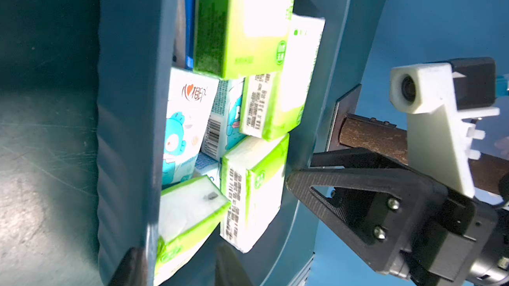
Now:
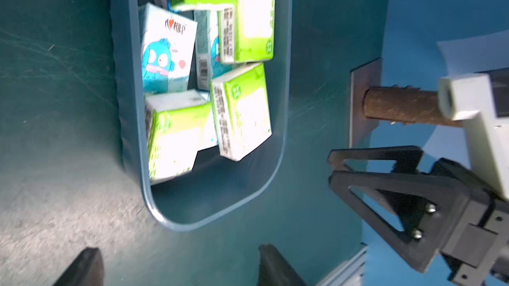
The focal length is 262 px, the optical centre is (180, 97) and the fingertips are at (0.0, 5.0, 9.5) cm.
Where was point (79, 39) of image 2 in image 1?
[43, 108]
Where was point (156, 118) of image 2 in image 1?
[164, 248]
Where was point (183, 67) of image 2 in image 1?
[194, 144]
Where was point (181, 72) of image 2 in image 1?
[191, 151]
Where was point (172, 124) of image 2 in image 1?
[181, 249]
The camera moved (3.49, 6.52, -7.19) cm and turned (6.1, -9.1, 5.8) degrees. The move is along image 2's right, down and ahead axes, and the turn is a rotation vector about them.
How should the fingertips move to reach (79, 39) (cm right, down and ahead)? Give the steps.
Match in image 1: (43, 108)
Lens distortion: small
Corrected for the turn = (43, 108) rotated by (-6.1, 9.1, -5.8) degrees = (94, 146)
Disparity in y = 146 - 39 = 107 px
Pixels from centre = 146 - 97 = 49 px
Depth = (focal length · move down - pixels from centre · move ahead) / disparity = (262 · 6.52 - 49 · (-7.19)) / 107 = (1708.24 - (-352.31)) / 107 = 2060.55 / 107 = 19.3 cm
Right of the camera ≈ -7.4 cm
Down from the camera ≈ -4.0 cm
Offset = (right, down, depth) - fingertips = (-7.4, -4.0, 19.3) - (0.0, 5.0, 9.5) = (-7.4, -9.0, 9.8) cm
Would closing now pinch that exact spot? no
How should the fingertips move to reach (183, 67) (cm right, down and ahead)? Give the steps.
Match in image 1: (194, 144)
Lens distortion: small
Corrected for the turn = (194, 144) rotated by (-6.1, 9.1, -5.8) degrees = (244, 171)
Disparity in y = 171 - 67 = 104 px
Pixels from centre = 171 - 97 = 74 px
Depth = (focal length · move down - pixels from centre · move ahead) / disparity = (262 · 6.52 - 74 · (-7.19)) / 104 = (1708.24 - (-532.06)) / 104 = 2240.3 / 104 = 21.5 cm
Right of the camera ≈ 0.2 cm
Down from the camera ≈ -2.3 cm
Offset = (right, down, depth) - fingertips = (0.2, -2.3, 21.5) - (0.0, 5.0, 9.5) = (0.2, -7.3, 12.0) cm
Would closing now pinch that exact spot? no
